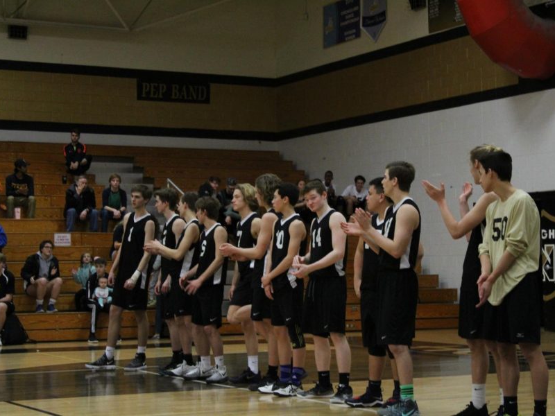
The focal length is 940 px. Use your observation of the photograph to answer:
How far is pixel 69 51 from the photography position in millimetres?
22474

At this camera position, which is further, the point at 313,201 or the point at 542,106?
the point at 542,106

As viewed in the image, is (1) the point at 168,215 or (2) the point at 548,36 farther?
(2) the point at 548,36

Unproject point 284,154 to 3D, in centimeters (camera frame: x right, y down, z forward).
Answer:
(19, -137, 2437)

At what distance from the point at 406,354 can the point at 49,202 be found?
13.8 m

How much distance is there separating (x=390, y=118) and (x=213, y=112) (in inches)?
213

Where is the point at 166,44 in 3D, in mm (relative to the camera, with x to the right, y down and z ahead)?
(-2761, -4095, 23561)

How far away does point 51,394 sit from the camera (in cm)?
862

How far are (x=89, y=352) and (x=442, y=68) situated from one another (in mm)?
9670

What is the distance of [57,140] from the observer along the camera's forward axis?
875 inches

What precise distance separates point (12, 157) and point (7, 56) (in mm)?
2627

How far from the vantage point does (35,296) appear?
1575 cm

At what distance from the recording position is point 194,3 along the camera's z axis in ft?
76.6

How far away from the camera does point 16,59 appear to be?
21.9 m

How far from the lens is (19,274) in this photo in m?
16.5

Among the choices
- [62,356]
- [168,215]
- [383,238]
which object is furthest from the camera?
[62,356]

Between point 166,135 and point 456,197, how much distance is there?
8.22m

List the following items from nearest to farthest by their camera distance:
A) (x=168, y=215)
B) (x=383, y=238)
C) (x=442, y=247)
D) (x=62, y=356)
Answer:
(x=383, y=238)
(x=168, y=215)
(x=62, y=356)
(x=442, y=247)

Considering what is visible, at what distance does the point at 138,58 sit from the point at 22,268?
876cm

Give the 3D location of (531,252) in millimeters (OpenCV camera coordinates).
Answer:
(1695, 294, 6268)

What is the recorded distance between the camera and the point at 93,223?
60.1ft

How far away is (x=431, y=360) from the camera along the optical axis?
11271 millimetres

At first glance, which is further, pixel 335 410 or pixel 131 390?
pixel 131 390
